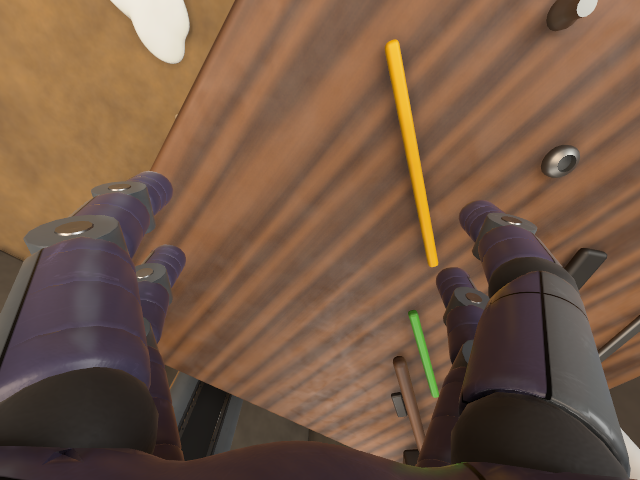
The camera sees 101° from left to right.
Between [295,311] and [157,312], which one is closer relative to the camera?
[157,312]

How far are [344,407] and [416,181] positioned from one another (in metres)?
0.506

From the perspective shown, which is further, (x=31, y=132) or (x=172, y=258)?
(x=31, y=132)

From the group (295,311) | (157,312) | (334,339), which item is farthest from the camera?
(334,339)

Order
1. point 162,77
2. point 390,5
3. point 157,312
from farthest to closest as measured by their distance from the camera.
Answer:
point 162,77
point 390,5
point 157,312

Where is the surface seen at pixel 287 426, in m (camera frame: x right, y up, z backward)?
(-0.203, -1.166, -1.636)

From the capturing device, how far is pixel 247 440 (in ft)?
4.701

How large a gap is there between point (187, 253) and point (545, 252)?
1.315ft

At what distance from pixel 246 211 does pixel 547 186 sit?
386mm

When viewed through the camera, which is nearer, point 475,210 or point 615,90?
point 475,210

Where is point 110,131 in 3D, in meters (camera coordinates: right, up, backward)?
(-0.830, 0.430, -1.038)

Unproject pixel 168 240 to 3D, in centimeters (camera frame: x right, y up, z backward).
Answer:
(-21.6, -0.1, -37.4)

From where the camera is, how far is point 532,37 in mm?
257

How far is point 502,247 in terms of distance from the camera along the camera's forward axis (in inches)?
3.80

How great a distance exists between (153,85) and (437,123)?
42.80 inches

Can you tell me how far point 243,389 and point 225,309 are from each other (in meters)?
0.221

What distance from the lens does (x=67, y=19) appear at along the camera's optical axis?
2.859ft

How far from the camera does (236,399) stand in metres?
0.874

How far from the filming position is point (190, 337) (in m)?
0.470

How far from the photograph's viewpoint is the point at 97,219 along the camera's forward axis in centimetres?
8.2

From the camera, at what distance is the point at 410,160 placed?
30.4 cm

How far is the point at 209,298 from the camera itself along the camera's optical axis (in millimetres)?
425

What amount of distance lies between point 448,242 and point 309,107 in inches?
10.11
